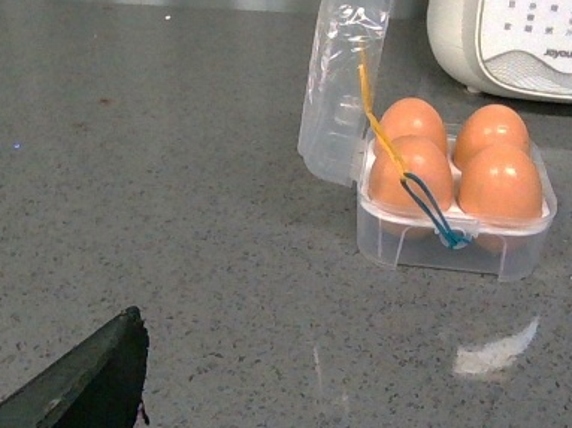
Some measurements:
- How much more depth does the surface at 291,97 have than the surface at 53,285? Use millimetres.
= 200
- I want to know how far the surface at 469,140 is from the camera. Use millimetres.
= 325
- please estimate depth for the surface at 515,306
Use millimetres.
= 283
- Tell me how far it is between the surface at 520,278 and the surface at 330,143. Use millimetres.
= 122
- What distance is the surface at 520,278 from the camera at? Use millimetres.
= 299
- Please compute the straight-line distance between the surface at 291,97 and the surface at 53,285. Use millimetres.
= 268
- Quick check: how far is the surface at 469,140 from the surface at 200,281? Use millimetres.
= 164
